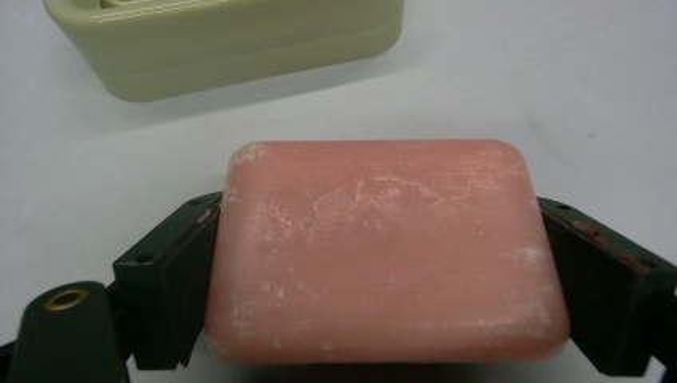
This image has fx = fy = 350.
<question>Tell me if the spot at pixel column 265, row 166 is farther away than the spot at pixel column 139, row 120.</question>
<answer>no</answer>
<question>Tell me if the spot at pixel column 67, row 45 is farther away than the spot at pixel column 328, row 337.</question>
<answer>yes</answer>
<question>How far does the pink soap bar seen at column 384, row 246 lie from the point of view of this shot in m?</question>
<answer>0.070 meters</answer>
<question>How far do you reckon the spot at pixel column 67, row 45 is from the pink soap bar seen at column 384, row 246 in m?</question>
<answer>0.162 meters</answer>
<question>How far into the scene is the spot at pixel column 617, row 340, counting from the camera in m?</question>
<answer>0.063 meters</answer>
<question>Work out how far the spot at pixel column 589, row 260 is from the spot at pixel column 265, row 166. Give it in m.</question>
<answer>0.070 meters</answer>
